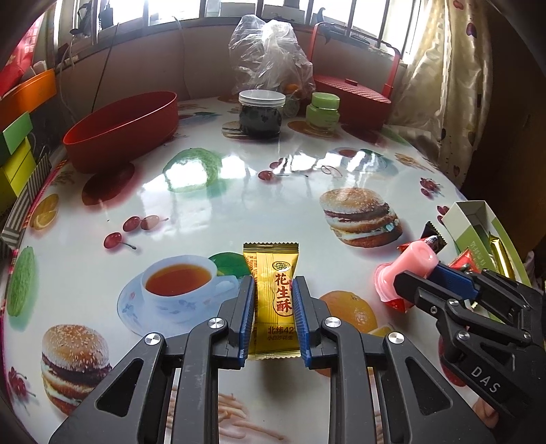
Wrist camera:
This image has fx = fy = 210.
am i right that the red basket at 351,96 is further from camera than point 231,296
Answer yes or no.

Yes

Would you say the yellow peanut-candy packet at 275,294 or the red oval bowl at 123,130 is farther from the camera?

red oval bowl

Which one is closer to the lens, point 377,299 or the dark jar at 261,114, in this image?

point 377,299

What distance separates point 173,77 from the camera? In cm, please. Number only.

36.0

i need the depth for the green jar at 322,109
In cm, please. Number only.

30.4

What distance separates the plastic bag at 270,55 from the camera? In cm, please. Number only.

27.1

